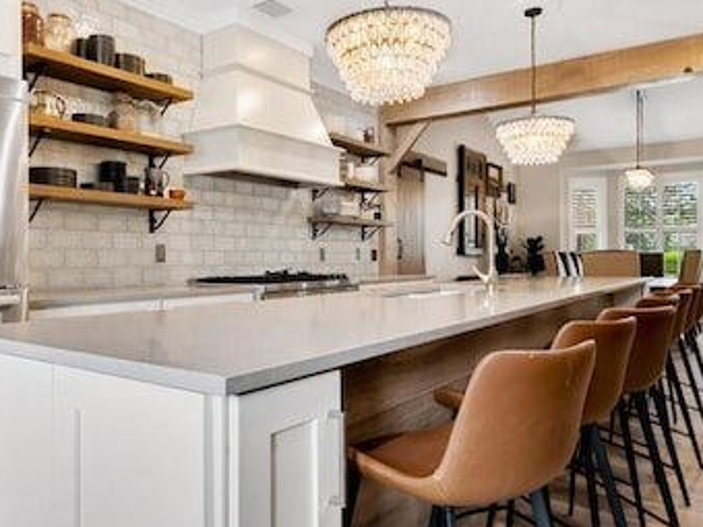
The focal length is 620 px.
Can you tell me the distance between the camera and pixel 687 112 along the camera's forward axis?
27.7 feet

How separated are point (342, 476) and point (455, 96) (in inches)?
203

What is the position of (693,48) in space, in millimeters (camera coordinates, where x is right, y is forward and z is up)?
(2531, 4929, 1616)

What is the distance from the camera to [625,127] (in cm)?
901

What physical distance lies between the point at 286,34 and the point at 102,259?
2.19 meters

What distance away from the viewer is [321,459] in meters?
1.05

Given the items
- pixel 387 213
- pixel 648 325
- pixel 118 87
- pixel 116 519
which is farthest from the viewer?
pixel 387 213

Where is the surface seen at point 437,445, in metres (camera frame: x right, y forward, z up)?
(0.19, 1.49, -0.43)

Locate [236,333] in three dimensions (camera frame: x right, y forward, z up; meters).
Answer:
(-0.26, 1.34, -0.16)

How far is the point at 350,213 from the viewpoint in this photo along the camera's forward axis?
5.44 metres

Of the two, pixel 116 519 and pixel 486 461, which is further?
pixel 486 461

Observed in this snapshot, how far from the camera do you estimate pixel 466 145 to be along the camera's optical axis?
8442mm

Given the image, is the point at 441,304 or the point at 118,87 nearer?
the point at 441,304

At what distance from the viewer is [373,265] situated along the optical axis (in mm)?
6223

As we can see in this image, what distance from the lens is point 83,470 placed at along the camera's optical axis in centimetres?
107

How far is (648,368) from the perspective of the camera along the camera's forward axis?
84.1 inches

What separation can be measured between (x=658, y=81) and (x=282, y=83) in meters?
2.99

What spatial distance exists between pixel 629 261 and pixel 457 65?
272cm

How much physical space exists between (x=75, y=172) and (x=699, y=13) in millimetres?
4261

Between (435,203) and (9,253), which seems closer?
(9,253)

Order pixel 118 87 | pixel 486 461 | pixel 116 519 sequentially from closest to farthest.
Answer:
pixel 116 519, pixel 486 461, pixel 118 87

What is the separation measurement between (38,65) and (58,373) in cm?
240

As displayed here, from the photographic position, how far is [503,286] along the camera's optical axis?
135 inches
